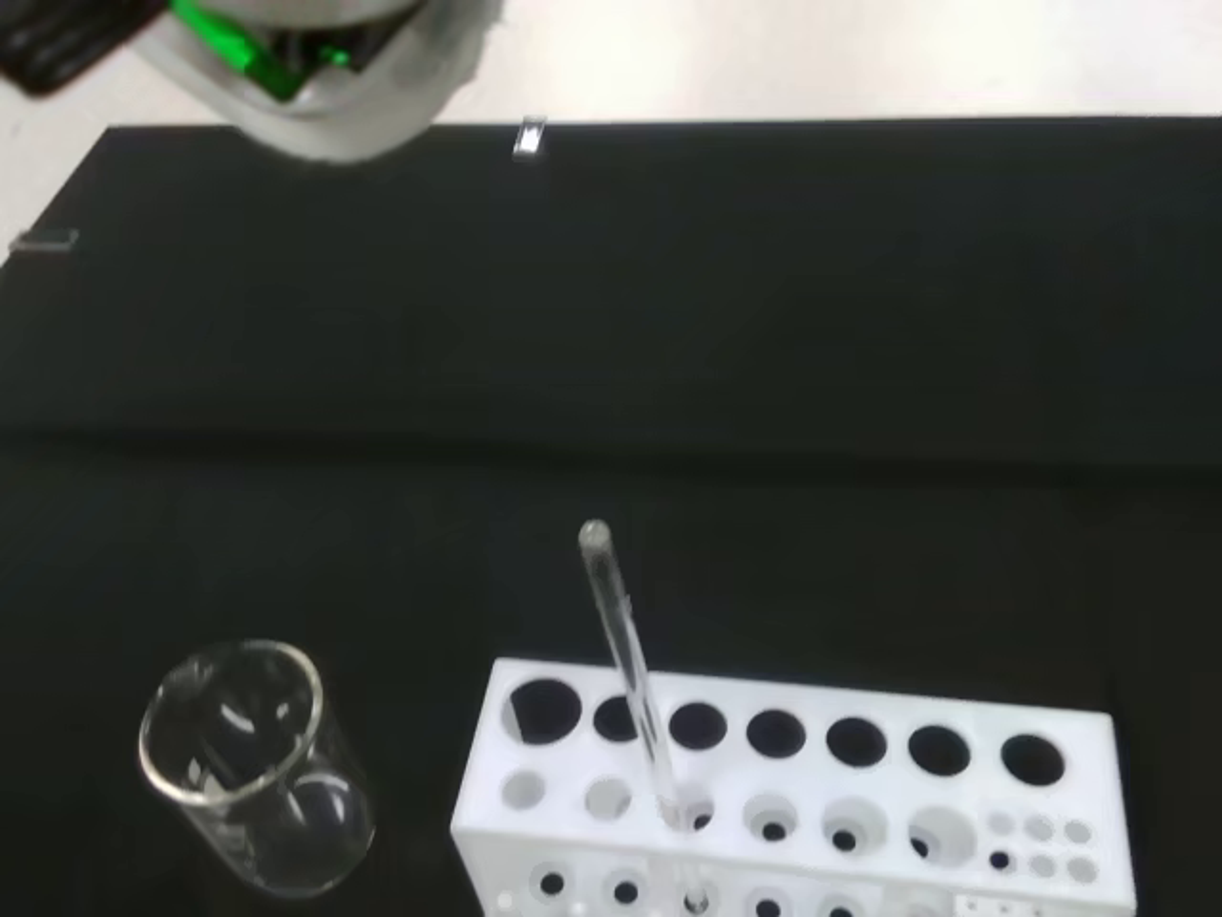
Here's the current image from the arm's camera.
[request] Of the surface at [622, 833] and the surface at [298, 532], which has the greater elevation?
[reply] surface at [622, 833]
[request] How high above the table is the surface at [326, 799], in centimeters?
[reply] 5.2
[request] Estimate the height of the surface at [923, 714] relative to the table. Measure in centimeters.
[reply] 8.7
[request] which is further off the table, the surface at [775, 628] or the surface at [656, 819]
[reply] surface at [656, 819]
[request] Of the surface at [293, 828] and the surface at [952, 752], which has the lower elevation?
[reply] surface at [293, 828]
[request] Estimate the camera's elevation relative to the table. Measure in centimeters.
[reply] 47.0
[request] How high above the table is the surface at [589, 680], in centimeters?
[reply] 8.7
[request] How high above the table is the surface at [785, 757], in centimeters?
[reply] 8.5
